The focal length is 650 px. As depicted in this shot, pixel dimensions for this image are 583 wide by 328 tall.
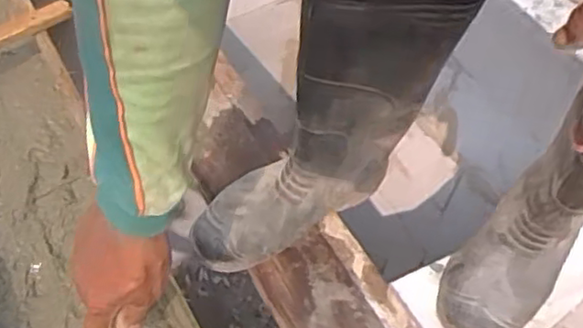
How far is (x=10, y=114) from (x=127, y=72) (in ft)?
1.741

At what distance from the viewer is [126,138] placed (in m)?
0.437

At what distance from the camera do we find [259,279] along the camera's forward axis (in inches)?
31.34

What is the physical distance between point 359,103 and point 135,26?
0.336 m

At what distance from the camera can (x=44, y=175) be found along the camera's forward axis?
802 millimetres

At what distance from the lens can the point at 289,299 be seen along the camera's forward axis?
2.559 ft

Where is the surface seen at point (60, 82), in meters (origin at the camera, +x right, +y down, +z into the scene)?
(-0.294, -0.106, 0.801)

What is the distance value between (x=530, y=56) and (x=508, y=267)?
439 millimetres

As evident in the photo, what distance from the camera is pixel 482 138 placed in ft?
4.330

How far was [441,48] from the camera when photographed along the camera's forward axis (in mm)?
641

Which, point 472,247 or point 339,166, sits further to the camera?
point 472,247

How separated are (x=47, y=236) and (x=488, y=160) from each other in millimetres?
893

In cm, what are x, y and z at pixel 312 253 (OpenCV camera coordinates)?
(2.3, 10.8, 80.9)

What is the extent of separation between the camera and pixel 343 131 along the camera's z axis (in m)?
0.707

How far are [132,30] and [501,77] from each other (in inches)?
35.93

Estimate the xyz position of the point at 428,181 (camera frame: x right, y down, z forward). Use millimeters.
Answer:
(290, 40, 1510)

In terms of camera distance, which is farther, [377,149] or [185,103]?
[377,149]

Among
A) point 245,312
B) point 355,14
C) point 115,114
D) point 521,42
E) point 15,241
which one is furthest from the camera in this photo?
point 245,312

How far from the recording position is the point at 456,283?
0.826m

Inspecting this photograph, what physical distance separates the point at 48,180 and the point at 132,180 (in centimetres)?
39.3

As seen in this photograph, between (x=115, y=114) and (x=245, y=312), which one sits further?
(x=245, y=312)

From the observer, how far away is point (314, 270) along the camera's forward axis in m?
0.798

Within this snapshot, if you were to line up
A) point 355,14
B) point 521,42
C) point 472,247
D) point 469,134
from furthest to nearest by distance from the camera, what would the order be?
1. point 469,134
2. point 521,42
3. point 472,247
4. point 355,14
